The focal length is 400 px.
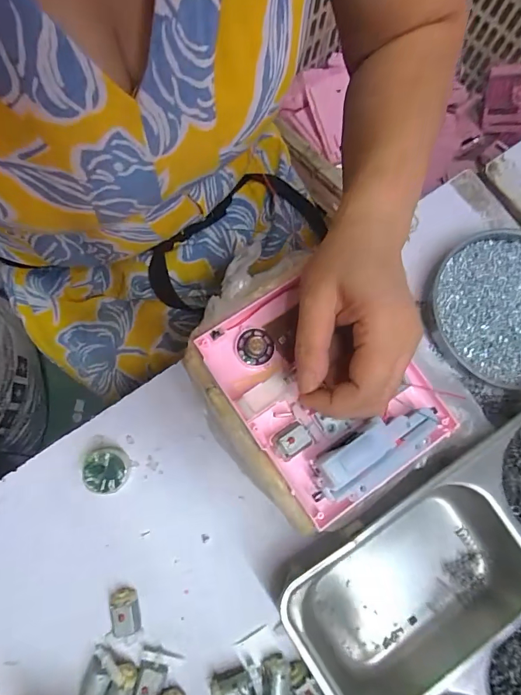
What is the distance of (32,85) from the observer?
17.7cm

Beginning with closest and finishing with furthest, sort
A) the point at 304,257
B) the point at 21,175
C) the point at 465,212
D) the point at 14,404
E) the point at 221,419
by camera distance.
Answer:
the point at 21,175 < the point at 221,419 < the point at 304,257 < the point at 465,212 < the point at 14,404

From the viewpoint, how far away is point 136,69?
0.217 metres

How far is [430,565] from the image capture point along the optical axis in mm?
303

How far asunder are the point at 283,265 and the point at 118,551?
0.852ft

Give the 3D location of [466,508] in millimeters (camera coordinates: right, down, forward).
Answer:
(155, 122, 300)

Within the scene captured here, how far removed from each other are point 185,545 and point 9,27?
31.7 cm

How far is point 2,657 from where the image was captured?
0.272m

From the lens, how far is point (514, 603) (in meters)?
0.277

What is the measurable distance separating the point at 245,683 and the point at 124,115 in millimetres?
363

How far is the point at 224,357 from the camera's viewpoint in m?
0.303

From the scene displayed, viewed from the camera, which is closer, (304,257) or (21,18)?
(21,18)

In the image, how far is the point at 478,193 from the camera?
1.293ft

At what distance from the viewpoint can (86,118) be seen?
0.197 m

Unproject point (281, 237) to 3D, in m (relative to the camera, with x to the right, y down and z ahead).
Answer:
(0.022, -0.118, 0.432)

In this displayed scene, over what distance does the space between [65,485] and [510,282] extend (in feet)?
1.343

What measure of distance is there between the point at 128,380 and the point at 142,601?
0.195 m

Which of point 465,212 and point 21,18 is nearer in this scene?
point 21,18

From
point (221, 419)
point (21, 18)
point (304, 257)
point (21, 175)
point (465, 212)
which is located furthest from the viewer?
point (465, 212)

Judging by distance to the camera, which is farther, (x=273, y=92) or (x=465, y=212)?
(x=465, y=212)

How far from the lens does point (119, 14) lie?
0.197 meters

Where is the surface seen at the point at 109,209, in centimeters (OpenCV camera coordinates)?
(-9.4, -8.6, 24.6)

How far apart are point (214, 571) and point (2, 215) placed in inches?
11.11
